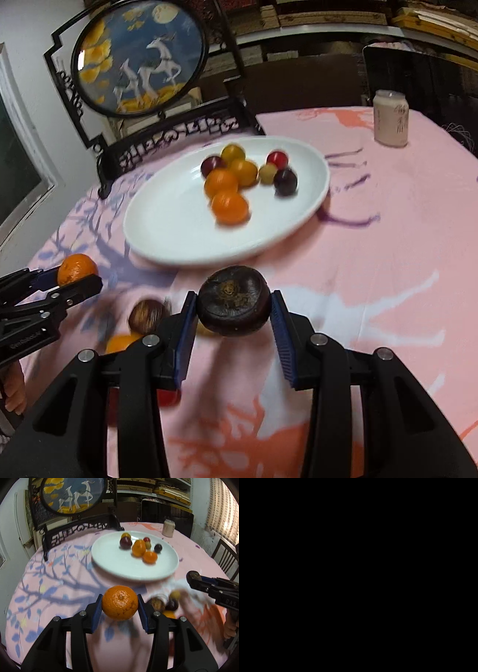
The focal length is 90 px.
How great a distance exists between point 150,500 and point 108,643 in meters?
1.392

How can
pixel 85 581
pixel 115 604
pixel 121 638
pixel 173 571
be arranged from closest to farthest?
1. pixel 115 604
2. pixel 121 638
3. pixel 173 571
4. pixel 85 581

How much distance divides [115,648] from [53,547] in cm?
43.8

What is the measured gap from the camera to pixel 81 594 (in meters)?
0.179

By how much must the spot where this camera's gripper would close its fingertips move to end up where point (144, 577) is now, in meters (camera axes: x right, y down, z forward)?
(0.046, -0.026, 0.035)

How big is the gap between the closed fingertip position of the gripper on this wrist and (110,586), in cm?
6.8

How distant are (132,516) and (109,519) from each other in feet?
2.510

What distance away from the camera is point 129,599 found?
0.099m

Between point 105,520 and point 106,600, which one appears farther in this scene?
point 105,520

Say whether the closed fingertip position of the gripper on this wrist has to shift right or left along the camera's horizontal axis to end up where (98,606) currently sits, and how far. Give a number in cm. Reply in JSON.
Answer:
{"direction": "left", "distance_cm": 2.2}

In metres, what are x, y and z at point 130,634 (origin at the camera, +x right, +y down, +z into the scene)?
(0.018, 0.102, 0.125)

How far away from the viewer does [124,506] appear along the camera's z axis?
2.988ft

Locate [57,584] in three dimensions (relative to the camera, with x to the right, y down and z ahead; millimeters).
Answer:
(-160, 30, 196)

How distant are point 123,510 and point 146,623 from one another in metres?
1.190

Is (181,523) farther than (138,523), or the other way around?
(181,523)

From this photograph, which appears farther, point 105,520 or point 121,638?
point 105,520

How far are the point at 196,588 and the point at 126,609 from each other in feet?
0.452

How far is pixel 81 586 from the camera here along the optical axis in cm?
19.3

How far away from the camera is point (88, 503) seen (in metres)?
0.306

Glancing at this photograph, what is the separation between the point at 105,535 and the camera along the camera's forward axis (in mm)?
303

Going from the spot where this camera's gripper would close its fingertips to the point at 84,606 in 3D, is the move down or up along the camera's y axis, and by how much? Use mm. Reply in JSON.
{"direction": "down", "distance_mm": 30}

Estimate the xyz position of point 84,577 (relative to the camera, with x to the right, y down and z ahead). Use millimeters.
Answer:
(-84, 12, 212)

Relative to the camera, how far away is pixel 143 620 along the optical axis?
7.9 cm

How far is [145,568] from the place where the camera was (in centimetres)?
23.1

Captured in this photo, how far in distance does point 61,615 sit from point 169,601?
0.699ft

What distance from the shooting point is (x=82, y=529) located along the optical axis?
372 millimetres

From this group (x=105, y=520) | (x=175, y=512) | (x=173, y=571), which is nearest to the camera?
(x=173, y=571)
